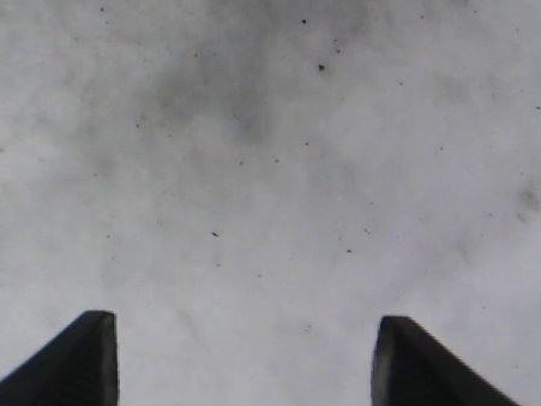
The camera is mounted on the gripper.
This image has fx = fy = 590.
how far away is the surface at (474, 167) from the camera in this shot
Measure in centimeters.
19.3cm
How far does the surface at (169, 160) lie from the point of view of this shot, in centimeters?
18.3cm
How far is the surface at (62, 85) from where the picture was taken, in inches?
6.9in
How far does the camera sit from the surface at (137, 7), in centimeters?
17.4cm
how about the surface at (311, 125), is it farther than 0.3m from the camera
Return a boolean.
False
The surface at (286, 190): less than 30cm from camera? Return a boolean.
True
